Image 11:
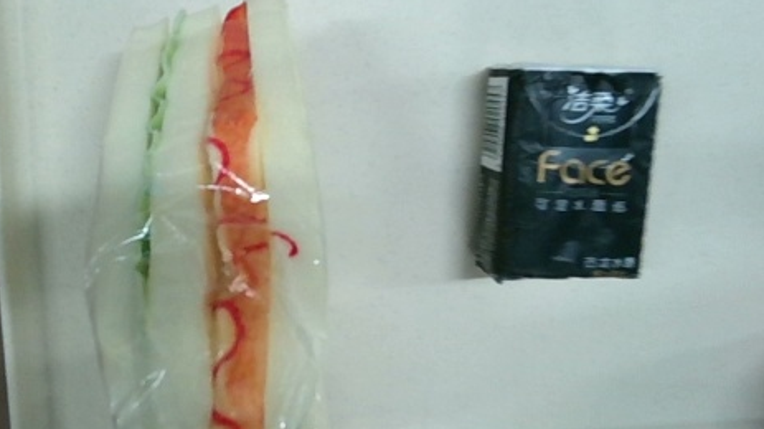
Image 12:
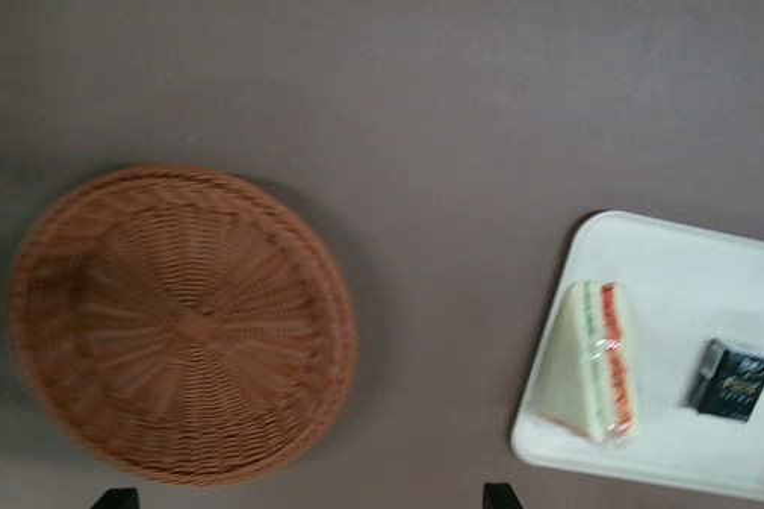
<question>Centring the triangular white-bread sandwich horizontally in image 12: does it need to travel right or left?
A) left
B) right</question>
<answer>A</answer>
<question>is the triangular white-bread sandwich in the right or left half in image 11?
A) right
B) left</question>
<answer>B</answer>
